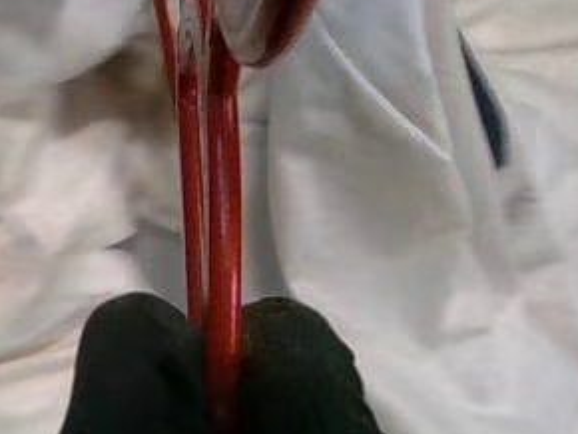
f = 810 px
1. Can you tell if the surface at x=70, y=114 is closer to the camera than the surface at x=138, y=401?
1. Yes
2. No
2.
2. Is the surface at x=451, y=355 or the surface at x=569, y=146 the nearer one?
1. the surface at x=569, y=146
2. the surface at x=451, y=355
2.
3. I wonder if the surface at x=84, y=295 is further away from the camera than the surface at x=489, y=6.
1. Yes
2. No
2.
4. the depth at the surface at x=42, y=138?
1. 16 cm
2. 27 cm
2.
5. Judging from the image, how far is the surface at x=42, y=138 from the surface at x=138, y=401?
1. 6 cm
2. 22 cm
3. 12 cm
2.
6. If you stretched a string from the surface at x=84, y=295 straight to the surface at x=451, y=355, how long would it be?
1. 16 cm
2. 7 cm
1.
